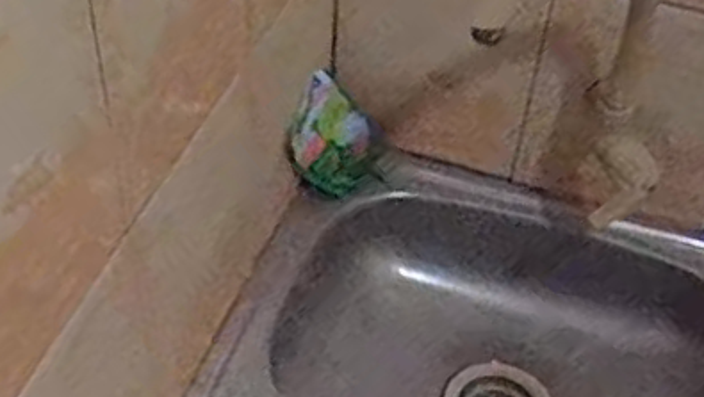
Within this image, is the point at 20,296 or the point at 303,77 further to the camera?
the point at 303,77

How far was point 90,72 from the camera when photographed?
529 mm

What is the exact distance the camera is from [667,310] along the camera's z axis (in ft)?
3.09

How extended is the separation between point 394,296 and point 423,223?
0.08 metres

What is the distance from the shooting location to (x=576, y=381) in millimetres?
969

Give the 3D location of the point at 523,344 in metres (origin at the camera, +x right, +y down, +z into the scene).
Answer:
(0.172, 0.147, 0.994)

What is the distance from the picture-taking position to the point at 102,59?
53.6 centimetres

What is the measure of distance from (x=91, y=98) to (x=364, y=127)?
1.589 ft

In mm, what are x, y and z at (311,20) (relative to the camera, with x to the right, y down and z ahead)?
(-39, -169, 957)

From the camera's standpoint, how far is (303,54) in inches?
38.50

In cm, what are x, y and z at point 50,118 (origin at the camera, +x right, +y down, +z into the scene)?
(-14.9, -3.9, 49.9)

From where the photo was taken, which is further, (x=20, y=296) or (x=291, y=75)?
(x=291, y=75)

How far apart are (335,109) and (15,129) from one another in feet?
1.74

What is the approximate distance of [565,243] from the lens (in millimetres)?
994

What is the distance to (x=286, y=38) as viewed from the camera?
0.97m

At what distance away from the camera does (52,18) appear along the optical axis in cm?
47.9

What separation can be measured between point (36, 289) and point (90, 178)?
2.72 inches

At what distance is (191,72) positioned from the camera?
2.223 feet

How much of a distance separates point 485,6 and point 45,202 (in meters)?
0.50

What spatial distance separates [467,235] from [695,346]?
24.6 cm

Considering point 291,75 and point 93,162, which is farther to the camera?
point 291,75
